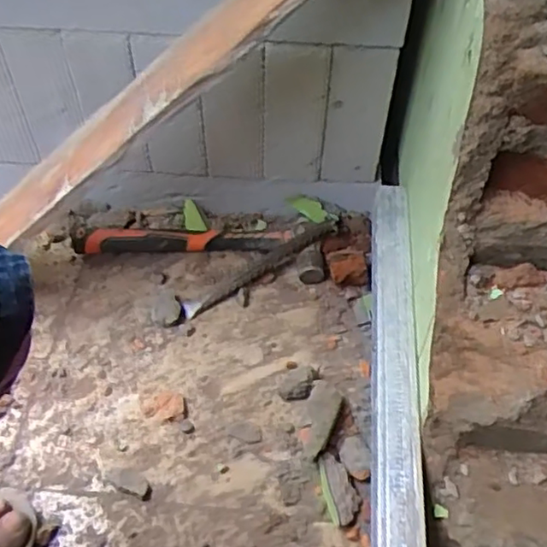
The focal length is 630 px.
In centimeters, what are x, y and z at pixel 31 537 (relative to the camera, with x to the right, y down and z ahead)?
(-22.5, 24.5, 59.5)

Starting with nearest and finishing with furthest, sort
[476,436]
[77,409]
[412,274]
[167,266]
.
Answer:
[476,436] → [412,274] → [77,409] → [167,266]

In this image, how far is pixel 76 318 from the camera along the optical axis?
768mm

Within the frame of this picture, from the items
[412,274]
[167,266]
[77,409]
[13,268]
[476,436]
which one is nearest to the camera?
[13,268]

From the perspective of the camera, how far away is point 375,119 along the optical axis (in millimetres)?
729

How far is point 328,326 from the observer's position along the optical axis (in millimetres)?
766

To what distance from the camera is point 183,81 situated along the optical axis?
552 millimetres

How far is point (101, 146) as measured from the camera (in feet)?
1.990

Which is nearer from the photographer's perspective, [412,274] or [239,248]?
[412,274]

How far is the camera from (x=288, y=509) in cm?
63.7

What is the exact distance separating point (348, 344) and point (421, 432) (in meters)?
0.240

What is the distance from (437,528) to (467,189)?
0.881ft

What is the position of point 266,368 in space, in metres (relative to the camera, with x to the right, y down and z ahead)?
(-0.008, 0.110, 0.734)

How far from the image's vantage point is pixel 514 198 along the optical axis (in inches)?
19.39

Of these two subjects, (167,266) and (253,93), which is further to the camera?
(167,266)

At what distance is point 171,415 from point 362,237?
1.085 ft

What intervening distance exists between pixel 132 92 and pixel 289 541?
466mm

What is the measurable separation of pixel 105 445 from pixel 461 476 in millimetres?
371

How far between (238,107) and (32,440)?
0.427m

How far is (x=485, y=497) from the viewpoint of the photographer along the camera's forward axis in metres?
0.491

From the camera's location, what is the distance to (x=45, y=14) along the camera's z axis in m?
0.661

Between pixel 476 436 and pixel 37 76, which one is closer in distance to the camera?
pixel 476 436

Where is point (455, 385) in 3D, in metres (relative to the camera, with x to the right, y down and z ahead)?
(0.144, 0.089, 0.501)
